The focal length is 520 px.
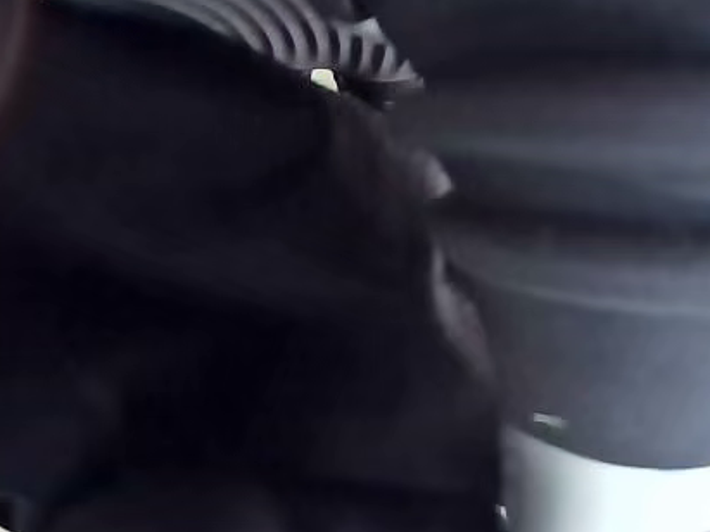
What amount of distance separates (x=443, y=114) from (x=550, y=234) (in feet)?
0.061

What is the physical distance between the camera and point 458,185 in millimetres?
68

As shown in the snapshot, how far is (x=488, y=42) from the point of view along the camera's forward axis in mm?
58

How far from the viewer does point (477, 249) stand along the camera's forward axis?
0.220 ft

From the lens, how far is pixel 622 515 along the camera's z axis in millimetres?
79

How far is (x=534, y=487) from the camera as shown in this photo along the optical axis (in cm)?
11.5

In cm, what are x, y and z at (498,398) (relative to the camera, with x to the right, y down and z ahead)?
(2.3, 2.2, 8.2)

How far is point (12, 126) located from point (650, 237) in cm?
14.0

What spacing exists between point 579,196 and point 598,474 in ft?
0.148

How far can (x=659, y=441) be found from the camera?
0.222ft

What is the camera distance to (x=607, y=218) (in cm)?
5.6

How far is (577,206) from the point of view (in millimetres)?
58

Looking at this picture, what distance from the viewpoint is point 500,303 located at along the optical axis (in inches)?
2.67

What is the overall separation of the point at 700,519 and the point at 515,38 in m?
0.076

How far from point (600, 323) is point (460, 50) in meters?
0.035

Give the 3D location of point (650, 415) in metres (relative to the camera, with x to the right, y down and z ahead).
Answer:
(0.039, 0.020, 0.066)

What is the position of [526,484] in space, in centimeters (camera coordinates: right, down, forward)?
(4.1, 5.2, 11.7)
